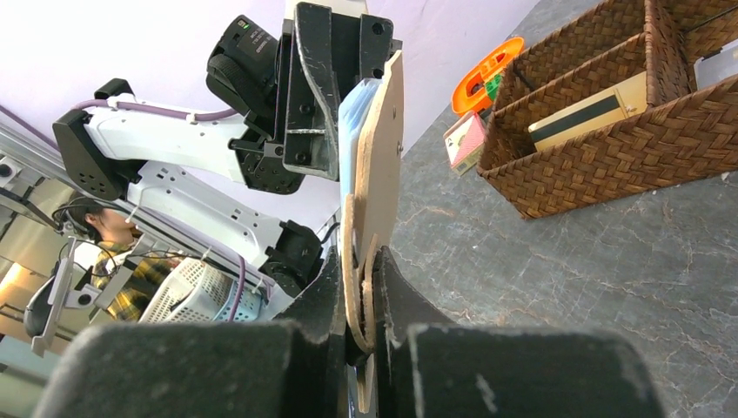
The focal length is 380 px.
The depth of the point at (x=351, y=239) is 10.8 centimetres.
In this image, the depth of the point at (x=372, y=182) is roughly 11.9 centimetres.
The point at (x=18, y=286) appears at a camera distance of 368.3 centimetres.
